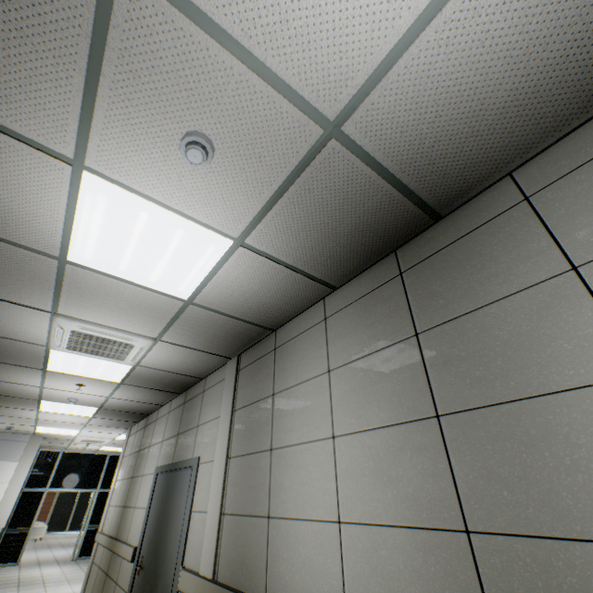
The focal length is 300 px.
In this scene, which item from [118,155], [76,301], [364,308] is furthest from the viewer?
[76,301]

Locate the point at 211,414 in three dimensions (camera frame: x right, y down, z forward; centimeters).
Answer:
(-113, 158, 397)

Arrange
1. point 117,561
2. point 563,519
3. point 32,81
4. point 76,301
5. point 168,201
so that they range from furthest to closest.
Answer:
point 117,561
point 76,301
point 168,201
point 32,81
point 563,519

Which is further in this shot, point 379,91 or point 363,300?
point 363,300

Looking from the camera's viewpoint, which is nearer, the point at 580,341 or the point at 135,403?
the point at 580,341

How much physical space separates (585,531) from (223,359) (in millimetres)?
3542

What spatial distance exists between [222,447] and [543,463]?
299 cm

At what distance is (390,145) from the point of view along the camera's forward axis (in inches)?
61.9

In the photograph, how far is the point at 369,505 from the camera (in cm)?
173

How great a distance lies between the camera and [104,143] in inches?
61.2

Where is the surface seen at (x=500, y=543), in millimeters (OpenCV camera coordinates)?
(838, 1013, 1217)

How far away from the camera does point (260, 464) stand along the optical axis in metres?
2.71

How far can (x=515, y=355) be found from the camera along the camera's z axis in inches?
55.1

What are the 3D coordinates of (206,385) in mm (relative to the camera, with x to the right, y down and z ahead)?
(-1368, 1353, 4488)

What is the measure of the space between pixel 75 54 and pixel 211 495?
3.69 metres

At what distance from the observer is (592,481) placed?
107 centimetres

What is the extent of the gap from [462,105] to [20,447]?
12173 millimetres

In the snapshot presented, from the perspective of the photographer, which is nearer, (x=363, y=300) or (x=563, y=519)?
(x=563, y=519)

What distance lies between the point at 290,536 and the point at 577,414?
1.97 meters

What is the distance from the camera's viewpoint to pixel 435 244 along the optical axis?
1.98 m

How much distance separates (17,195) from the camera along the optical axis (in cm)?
182

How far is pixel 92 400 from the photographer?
222 inches

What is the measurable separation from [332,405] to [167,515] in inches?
133
